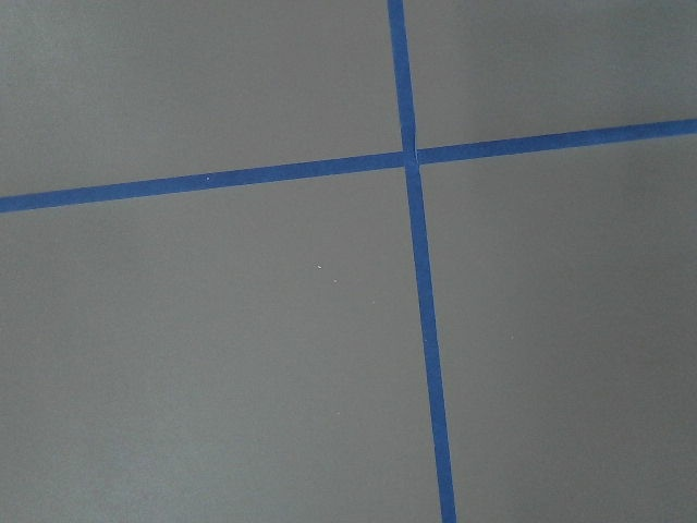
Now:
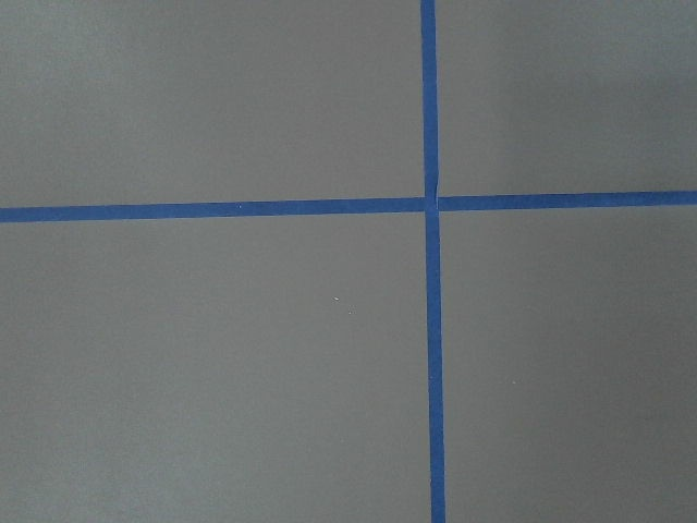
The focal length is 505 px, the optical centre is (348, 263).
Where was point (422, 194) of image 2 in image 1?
[399, 148]
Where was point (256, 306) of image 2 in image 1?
[236, 283]
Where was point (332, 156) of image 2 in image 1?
[301, 116]
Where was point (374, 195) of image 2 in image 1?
[349, 154]
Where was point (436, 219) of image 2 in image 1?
[416, 173]
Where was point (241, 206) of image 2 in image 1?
[209, 178]
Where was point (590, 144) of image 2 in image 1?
[572, 79]
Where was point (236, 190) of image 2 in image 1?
[203, 161]
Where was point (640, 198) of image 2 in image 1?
[628, 133]
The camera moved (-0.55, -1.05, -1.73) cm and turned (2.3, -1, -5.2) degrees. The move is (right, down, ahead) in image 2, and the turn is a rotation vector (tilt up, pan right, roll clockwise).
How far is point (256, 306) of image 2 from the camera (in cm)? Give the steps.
Same point in image 1: (236, 283)
Lens distortion: small
Without the rotation = (236, 283) rotated by (-2.3, 1, 5.2) degrees = (243, 293)
Shift in x = 243 - 256 = -13 px
Pixels from centre = 243 - 348 = -105 px
Depth = (focal length * move right - pixels from centre * move ahead) / shift = (505 * (-0.55) - (-105) * (-1.73)) / (-13) = (-277.75 - 181.65) / (-13) = -459.4 / (-13) = 35.3 cm
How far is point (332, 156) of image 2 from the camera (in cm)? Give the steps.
Same point in image 1: (301, 116)
Lens distortion: small
Without the rotation = (301, 116) rotated by (-2.3, 1, 5.2) degrees = (323, 135)
Shift in y = 135 - 156 = -21 px
Pixels from centre = 135 - 263 = -128 px
Depth = (focal length * move down - pixels from centre * move ahead) / shift = (505 * (-1.05) - (-128) * (-1.73)) / (-21) = (-530.25 - 221.44) / (-21) = -751.69 / (-21) = 35.8 cm
